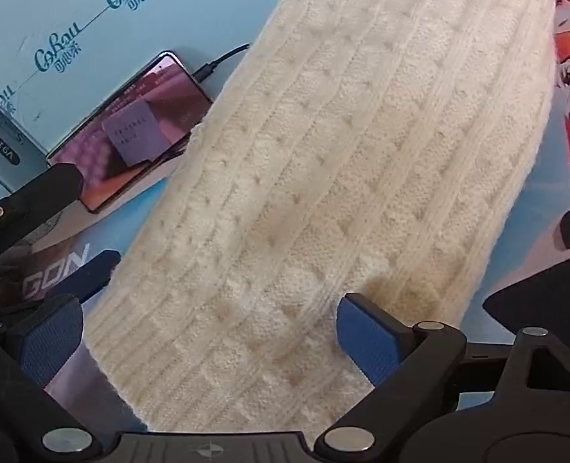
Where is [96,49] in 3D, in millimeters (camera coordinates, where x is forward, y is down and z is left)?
(372, -158, 161)

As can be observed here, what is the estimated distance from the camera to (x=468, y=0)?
0.170m

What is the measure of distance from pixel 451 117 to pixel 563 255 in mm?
66

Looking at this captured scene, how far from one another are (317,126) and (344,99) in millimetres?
16

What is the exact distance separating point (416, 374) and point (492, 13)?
0.150 meters

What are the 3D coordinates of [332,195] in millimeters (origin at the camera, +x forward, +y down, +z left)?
(171, -13, -17)

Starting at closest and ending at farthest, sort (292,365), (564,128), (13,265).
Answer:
(292,365) → (564,128) → (13,265)

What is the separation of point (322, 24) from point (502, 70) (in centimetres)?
8.7

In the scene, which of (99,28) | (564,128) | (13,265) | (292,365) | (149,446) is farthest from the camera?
(13,265)

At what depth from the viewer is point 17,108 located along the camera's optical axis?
381 millimetres

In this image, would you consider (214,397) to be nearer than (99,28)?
Yes

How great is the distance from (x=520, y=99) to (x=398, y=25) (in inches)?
2.39

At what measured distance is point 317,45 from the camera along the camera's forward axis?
0.199 m

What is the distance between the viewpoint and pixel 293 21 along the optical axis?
216mm

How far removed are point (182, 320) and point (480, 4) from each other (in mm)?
173

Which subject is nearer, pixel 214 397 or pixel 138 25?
pixel 214 397

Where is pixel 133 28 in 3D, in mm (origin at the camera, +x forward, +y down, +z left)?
(371, -174, 127)

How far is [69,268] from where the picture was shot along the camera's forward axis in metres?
0.385

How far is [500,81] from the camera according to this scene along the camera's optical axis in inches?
6.15

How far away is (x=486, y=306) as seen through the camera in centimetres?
16.3

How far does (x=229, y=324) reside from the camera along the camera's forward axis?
17.1cm

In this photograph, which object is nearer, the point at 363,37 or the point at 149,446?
the point at 149,446

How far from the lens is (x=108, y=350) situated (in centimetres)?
18.4
